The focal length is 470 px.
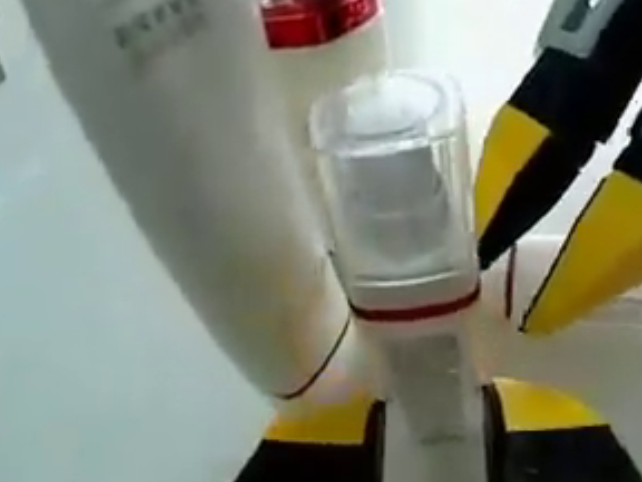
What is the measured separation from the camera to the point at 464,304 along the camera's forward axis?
0.281 ft

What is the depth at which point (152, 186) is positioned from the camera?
8.8cm

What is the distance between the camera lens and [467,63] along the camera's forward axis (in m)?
0.36

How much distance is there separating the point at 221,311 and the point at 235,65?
0.191 ft

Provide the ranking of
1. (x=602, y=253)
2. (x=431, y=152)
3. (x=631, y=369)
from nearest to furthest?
(x=431, y=152)
(x=602, y=253)
(x=631, y=369)

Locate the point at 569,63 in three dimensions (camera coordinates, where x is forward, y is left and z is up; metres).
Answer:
(0.111, -0.069, 0.049)

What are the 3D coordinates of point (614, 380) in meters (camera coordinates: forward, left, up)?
(0.142, -0.102, -0.055)

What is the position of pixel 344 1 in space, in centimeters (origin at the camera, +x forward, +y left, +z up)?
(11.7, -0.4, 6.5)

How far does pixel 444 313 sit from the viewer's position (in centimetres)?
8.6

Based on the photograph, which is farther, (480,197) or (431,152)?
(480,197)

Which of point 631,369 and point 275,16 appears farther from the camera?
point 631,369

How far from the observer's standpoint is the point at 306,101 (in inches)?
4.84

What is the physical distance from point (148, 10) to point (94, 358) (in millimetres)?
190

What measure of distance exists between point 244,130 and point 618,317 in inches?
5.93

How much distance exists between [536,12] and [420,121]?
0.48 meters

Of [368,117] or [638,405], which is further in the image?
[638,405]

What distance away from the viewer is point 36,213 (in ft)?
1.09

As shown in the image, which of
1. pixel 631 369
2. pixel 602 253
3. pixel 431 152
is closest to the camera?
pixel 431 152

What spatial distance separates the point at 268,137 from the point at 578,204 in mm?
176

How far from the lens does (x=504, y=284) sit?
16.6 cm

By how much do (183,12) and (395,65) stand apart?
0.33 metres

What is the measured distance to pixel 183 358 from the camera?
0.20 metres

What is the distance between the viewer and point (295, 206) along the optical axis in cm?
11.9
